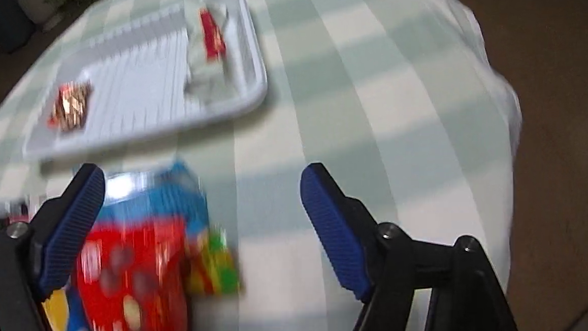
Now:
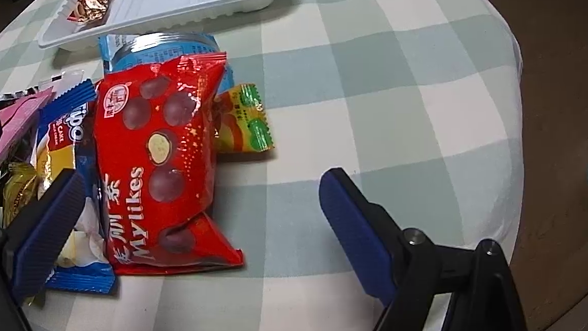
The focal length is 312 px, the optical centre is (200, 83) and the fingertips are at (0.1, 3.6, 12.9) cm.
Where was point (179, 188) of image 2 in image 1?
out of view
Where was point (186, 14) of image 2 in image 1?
[158, 132]
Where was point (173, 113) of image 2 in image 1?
[140, 286]
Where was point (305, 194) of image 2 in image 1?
[272, 330]
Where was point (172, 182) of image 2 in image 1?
out of view
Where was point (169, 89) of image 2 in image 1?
[135, 261]
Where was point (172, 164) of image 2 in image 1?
[144, 330]
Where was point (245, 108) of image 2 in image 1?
[213, 255]
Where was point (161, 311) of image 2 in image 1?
out of view
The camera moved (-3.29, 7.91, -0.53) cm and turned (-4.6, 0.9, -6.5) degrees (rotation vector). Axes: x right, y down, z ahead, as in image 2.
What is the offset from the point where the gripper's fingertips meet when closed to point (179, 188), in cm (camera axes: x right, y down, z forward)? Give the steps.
In image 1: out of view, so can't triangulate
Depth ≈ 13.7 cm
Right of the camera ≈ -1.0 cm
Down from the camera ≈ 4.8 cm
From the fingertips = (right, down, depth) - fingertips = (-1.0, 4.8, 13.7) - (0.1, 3.6, 12.9) = (-1.1, 1.2, 0.8) cm
Is that point where the fingertips would close? maybe
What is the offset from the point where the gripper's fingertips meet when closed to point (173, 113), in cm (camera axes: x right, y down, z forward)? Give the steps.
In image 1: (140, 286)
Lens distortion: too large to triangulate
Depth ≈ 15.2 cm
Right of the camera = (x - centre x) * depth / focal length = (173 - 200) * 15.2 / 312 = -1.3 cm
Down from the camera = (y - centre y) * depth / focal length = (113 - 83) * 15.2 / 312 = 1.5 cm
From the fingertips = (right, down, depth) - fingertips = (-1.3, 1.5, 15.2) - (0.1, 3.6, 12.9) = (-1.4, -2.1, 2.3) cm
Is that point where the fingertips would close? no
